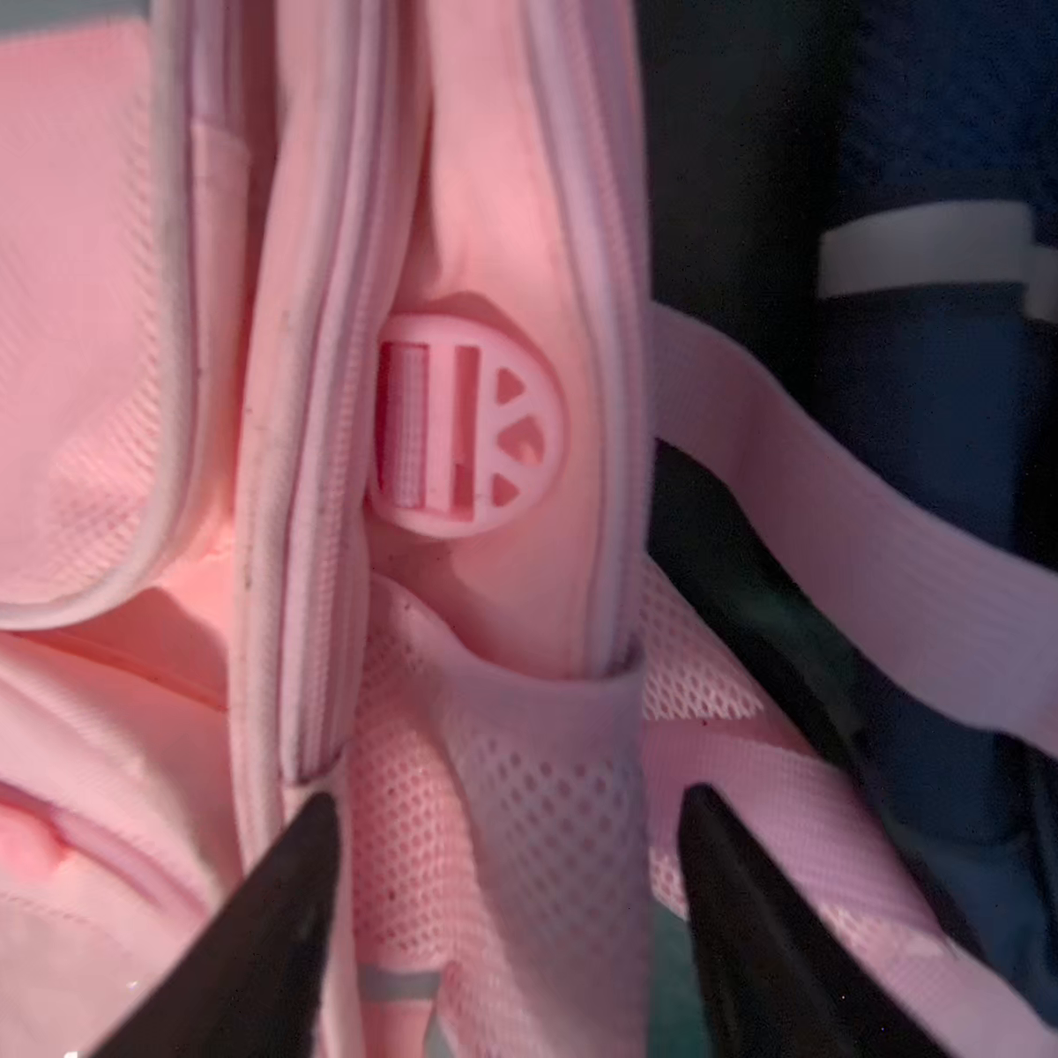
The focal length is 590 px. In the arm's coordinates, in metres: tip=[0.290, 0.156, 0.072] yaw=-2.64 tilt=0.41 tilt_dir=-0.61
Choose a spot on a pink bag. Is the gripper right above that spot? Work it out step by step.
Pink bag: pixel (156, 321)
Going straight down, the gripper lands at: (499, 847)
Offset right in the picture ≈ -0.053 m
Offset up in the picture ≈ 0.077 m
Picture right, in the arm's axes = (cos(yaw), sin(yaw)) = (cos(-2.64), sin(-2.64)) = (-0.877, -0.481)
Picture up, in the arm's axes = (-sin(yaw), cos(yaw)) = (0.481, -0.877)
Move = offset right × picture right + offset up × picture up = -0.053 × (-0.877, -0.481) + 0.077 × (0.481, -0.877) = (0.084, -0.042) m
New position = tip + move = (0.290, 0.156) + (0.084, -0.042) = (0.374, 0.114) m
Distance to move = √(0.084² + (-0.042)²) = 0.094 m
Lined up (within 0.02 m)? 0.094 ≥ 0.02, so no
